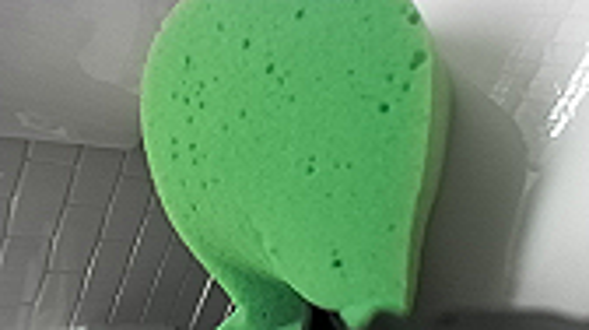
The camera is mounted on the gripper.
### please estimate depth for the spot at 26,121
About 40.2 centimeters

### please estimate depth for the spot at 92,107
About 41.6 centimeters

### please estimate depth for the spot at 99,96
About 40.8 centimeters

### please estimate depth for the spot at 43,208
About 58.6 centimeters

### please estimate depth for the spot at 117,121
About 44.8 centimeters

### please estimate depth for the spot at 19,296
About 61.5 centimeters

